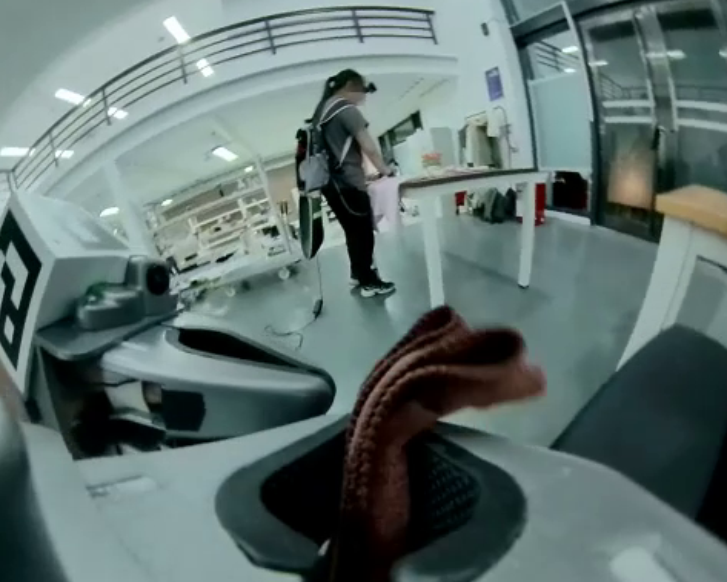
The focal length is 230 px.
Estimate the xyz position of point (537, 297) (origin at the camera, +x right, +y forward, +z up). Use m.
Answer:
(1.071, 1.229, -0.028)

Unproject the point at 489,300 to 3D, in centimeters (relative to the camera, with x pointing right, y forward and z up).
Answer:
(78.0, 132.9, -5.2)

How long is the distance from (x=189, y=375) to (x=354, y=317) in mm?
1476

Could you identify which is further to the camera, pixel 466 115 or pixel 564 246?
pixel 466 115

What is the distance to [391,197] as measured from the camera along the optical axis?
112.6 centimetres

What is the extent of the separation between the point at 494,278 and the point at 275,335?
1605mm

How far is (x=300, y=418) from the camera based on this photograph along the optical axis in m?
0.10

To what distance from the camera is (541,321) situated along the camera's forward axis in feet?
3.43

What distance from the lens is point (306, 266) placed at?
2.81m

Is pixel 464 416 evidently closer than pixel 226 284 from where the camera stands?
Yes

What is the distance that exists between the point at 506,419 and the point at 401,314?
2.846 ft

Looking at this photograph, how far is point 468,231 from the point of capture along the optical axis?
266.6 centimetres

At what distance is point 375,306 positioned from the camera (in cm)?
160.5

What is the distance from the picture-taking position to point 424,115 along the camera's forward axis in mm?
3930

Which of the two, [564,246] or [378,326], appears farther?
[564,246]

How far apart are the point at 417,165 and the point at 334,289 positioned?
11.434 feet

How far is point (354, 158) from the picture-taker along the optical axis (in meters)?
1.33
